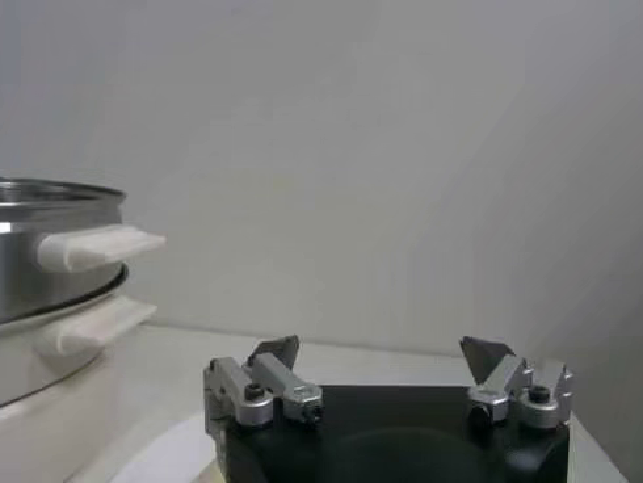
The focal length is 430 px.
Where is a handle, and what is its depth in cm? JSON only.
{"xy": [82, 251], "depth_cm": 27.8}
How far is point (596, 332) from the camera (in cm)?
63.0
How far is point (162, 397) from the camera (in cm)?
47.1
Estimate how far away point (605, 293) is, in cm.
61.8
